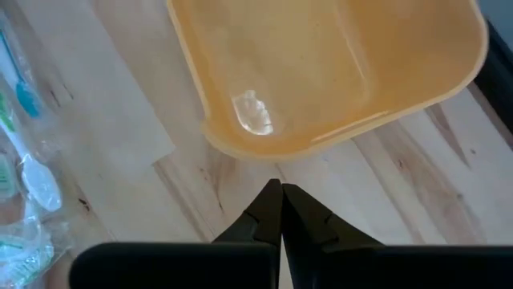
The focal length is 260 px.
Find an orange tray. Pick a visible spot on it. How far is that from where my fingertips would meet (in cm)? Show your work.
Where the fingertips would meet: pixel (282, 190), depth ≈ 10.9 cm
Orange tray: pixel (313, 68), depth ≈ 20.0 cm
Ahead = object depth − fingertip depth = 20.0 − 10.9 = 9.1 cm
Right of the fingertips ≈ 3.2 cm
Down from the fingertips ≈ -7.8 cm
Straight-line distance = √(ahead² + right² + down²) = √(9.1² + 3.2² + (-7.8)²) = 12.4 cm
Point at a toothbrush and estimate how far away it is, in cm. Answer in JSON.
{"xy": [38, 179], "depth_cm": 15.9}
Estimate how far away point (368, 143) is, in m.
0.197
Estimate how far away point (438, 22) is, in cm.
16.9
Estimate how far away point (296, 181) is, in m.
0.190
